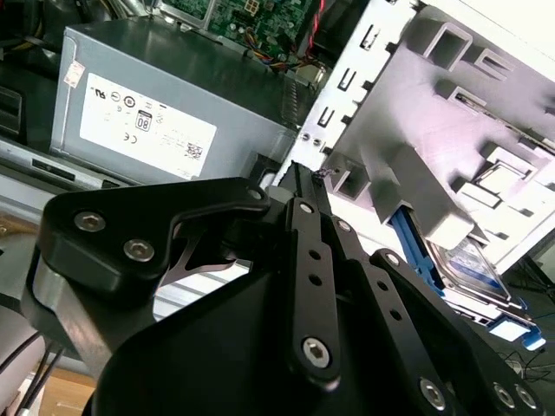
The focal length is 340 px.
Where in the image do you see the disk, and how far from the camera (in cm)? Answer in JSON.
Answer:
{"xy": [473, 264], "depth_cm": 33.0}

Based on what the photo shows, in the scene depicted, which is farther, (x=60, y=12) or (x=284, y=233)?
(x=60, y=12)

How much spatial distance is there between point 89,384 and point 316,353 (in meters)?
0.992

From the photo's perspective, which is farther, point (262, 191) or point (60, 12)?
point (60, 12)

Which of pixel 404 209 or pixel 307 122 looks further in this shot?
pixel 404 209

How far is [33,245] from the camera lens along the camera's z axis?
43.5cm

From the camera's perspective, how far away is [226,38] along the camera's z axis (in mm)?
313

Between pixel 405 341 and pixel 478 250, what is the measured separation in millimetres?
344

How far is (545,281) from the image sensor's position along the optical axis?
3.694 ft

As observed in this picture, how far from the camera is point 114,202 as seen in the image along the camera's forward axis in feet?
0.271

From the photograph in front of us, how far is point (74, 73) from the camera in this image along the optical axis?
0.633 ft

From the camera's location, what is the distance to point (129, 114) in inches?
8.07

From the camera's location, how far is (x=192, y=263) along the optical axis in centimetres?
10.5

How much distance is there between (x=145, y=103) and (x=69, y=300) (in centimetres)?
15.6

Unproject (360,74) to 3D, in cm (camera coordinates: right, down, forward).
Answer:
(4.3, -6.7, 17.4)

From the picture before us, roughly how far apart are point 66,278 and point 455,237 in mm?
260

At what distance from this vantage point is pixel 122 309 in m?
0.072

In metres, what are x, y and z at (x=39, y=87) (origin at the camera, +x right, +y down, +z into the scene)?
(-0.223, -0.112, 0.319)
